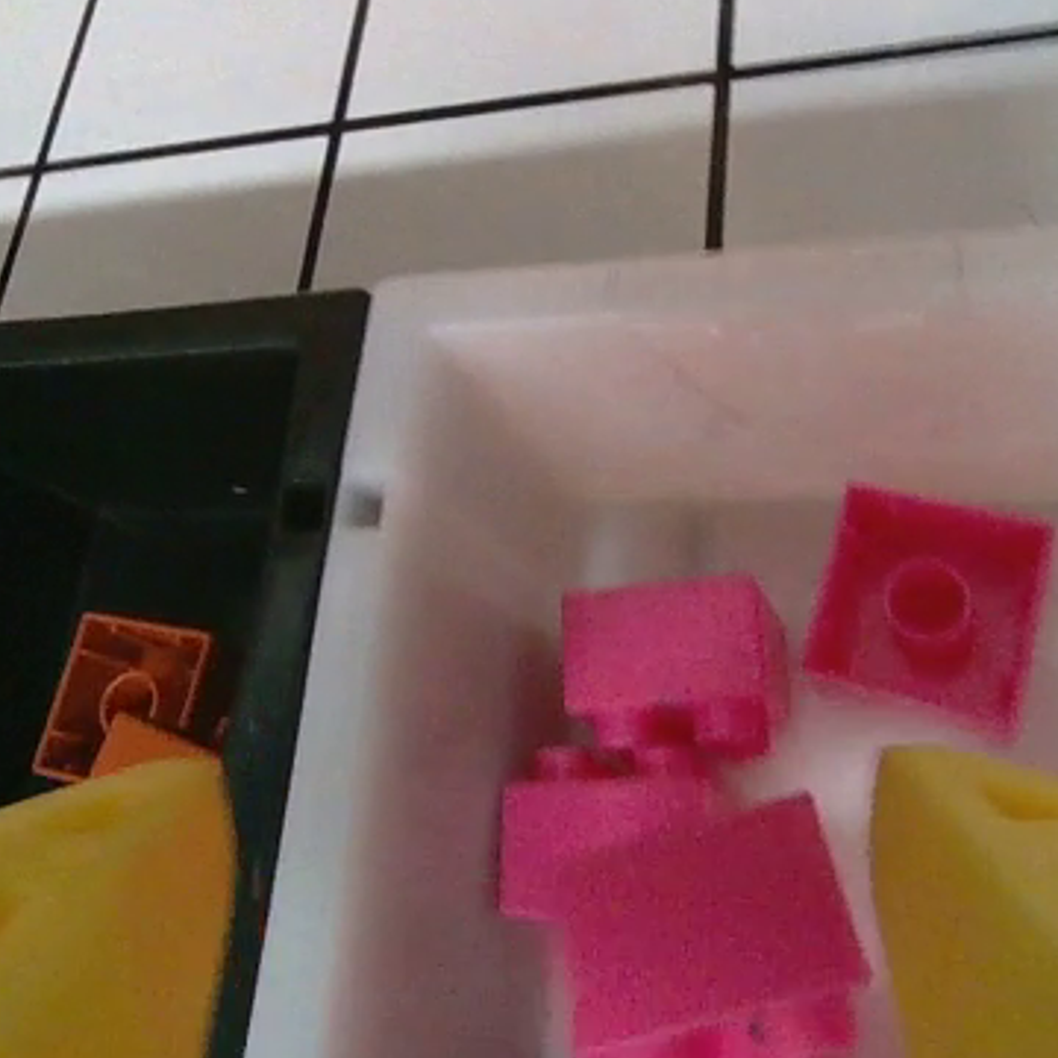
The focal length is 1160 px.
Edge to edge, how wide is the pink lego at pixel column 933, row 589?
about 3.2 cm
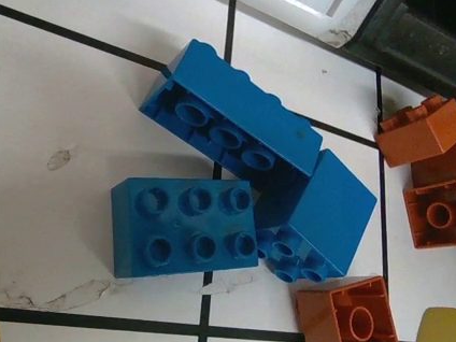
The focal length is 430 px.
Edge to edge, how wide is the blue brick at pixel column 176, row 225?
about 3.1 cm
